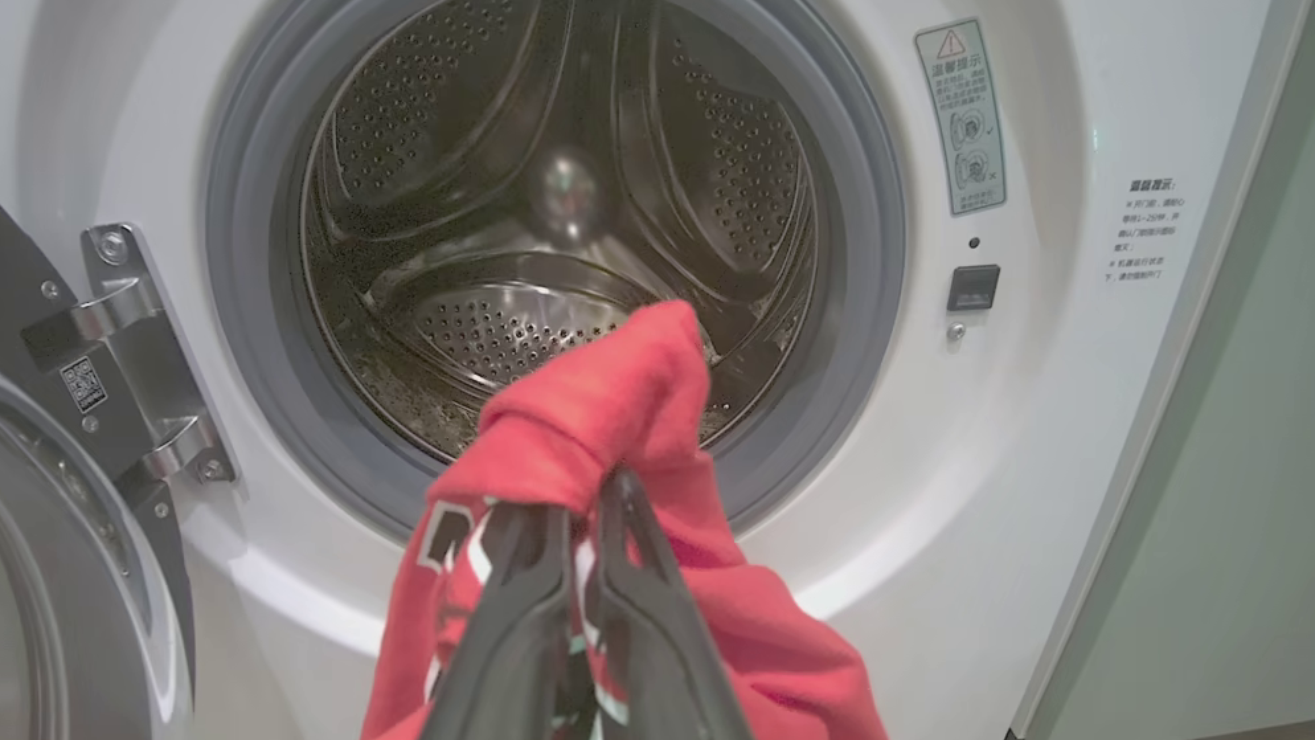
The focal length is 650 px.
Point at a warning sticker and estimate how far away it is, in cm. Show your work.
Location: (951, 44)
Edges: (946, 26), (985, 208)
Span in pixels = √((985 − 946)² + (208 − 26)²) = 186 px
True span ≈ 8.1 cm
Depth = focal length × true span / span in pixels = 650 × 8.1 / 186 = 28.3 cm
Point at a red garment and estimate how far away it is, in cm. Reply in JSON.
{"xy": [603, 411], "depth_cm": 9.6}
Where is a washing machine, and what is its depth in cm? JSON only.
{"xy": [263, 185], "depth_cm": 28.9}
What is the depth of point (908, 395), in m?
0.350
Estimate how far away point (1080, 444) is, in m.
0.346
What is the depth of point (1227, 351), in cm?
32.6
